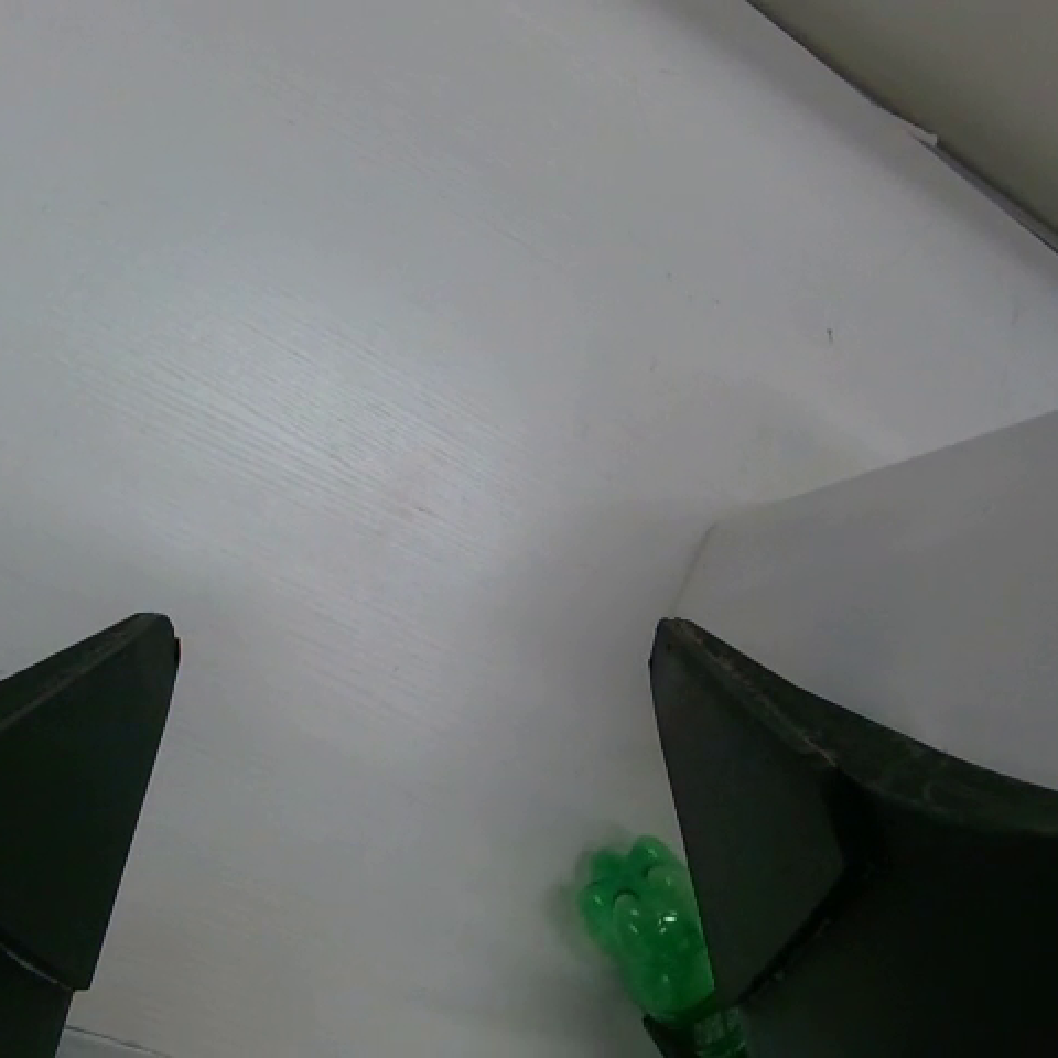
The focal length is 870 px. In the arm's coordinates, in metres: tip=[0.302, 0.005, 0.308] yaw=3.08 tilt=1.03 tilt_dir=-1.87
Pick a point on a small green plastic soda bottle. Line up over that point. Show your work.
Small green plastic soda bottle: pixel (640, 913)
Spot straight below the gripper: (216, 627)
Error right in the picture ~ 0.212 m
Error up in the picture ~ -0.147 m
Picture right, in the arm's axes = (cos(yaw), sin(yaw)) = (cos(3.08), sin(3.08)) = (-0.998, 0.062)
Picture up, in the arm's axes = (-sin(yaw), cos(yaw)) = (-0.062, -0.998)
Move = error right * picture right + error up * picture up = 0.212 * (-0.998, 0.062) + (-0.147) * (-0.062, -0.998) = (-0.202, 0.160) m
New position = tip + move = (0.302, 0.005) + (-0.202, 0.160) = (0.100, 0.165) m
Distance to move = sqrt((-0.202)**2 + 0.160**2) = 0.258 m
Lined up before moving (within 0.02 m)? 0.258 >= 0.02, so no
